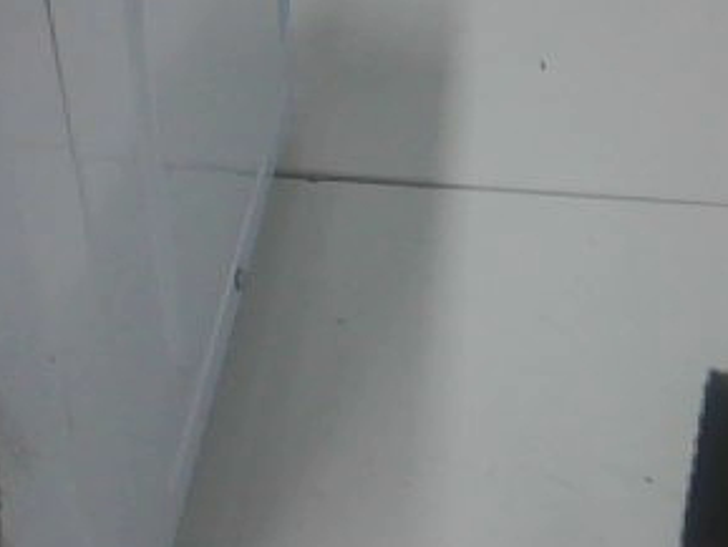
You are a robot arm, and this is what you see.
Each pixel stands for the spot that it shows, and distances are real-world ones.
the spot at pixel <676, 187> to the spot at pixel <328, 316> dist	16.9 cm.
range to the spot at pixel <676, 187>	55.6 cm.
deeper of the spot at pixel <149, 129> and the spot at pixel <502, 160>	The spot at pixel <502, 160>.
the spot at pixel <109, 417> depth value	32.5 cm.
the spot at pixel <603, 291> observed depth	51.5 cm.
